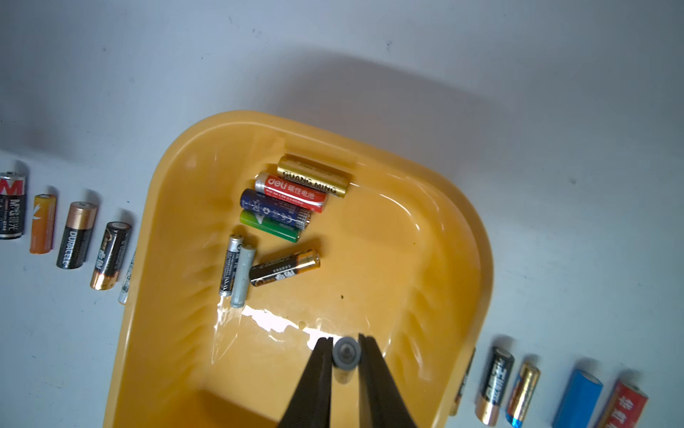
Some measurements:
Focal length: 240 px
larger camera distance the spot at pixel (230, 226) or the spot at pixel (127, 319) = The spot at pixel (230, 226).
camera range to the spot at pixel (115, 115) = 17.6 cm.
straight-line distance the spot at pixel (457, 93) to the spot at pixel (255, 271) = 17.6 cm.
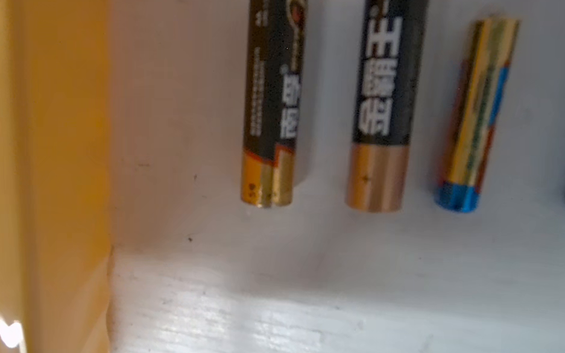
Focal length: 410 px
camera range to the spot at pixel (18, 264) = 5.1 cm.
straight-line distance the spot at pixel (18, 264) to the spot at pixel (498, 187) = 11.5 cm.
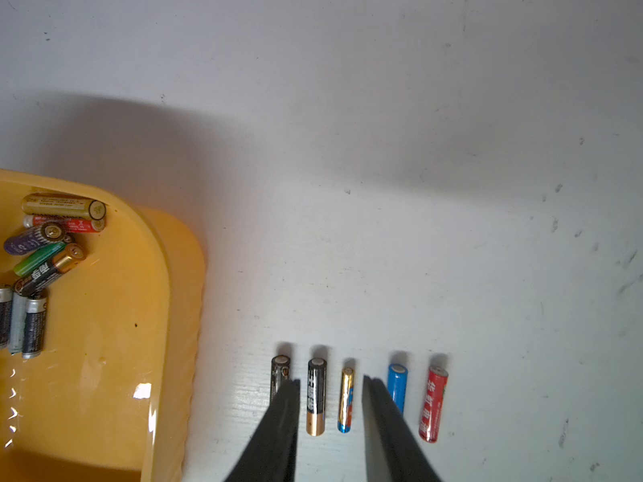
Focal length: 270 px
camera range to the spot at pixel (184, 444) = 20.3 cm.
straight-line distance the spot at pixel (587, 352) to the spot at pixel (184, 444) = 30.3 cm.
